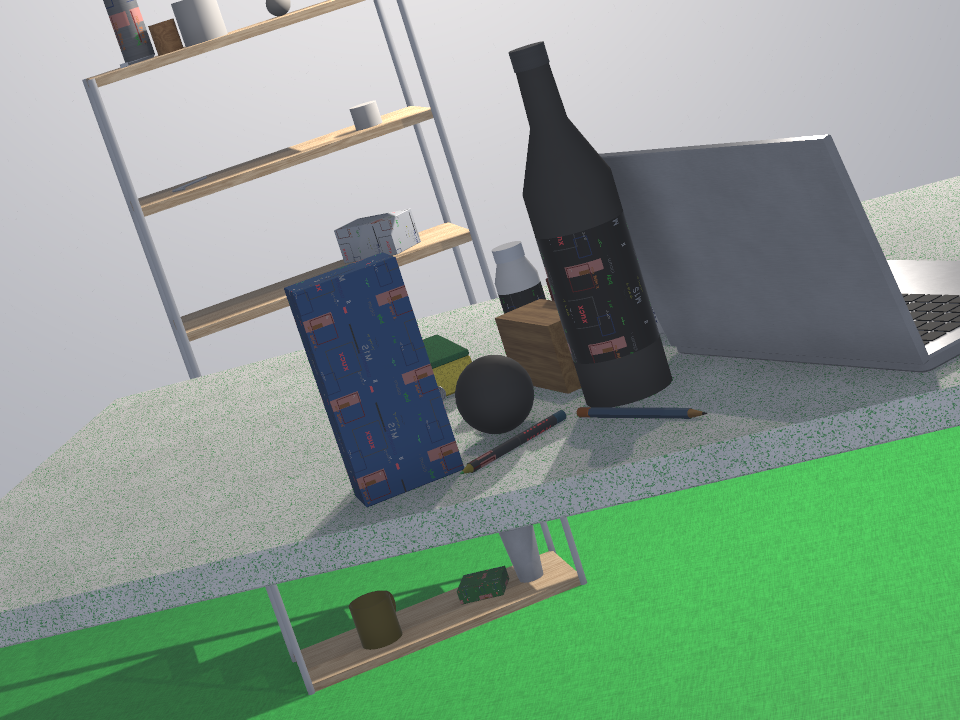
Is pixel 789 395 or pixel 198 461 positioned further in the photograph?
pixel 198 461

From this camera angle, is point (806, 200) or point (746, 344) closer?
point (806, 200)

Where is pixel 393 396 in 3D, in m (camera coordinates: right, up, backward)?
(-0.069, -0.029, -1.417)

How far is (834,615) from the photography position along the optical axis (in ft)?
9.283

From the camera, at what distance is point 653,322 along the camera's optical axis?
4.877 ft

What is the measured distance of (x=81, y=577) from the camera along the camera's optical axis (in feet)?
4.862

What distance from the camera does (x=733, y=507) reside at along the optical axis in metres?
3.416

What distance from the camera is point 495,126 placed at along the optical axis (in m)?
4.964

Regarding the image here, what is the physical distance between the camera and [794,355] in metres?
1.440

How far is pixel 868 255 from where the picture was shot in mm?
1291

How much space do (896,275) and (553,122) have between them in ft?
1.133

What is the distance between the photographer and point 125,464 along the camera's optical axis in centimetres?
181.5

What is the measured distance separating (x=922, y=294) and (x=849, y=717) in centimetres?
117.8

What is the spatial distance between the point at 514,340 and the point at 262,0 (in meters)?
3.318

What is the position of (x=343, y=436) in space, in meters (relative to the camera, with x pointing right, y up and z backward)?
(-0.108, -0.060, -1.410)

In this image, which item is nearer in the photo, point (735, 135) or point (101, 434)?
point (101, 434)

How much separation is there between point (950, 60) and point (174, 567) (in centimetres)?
432.3
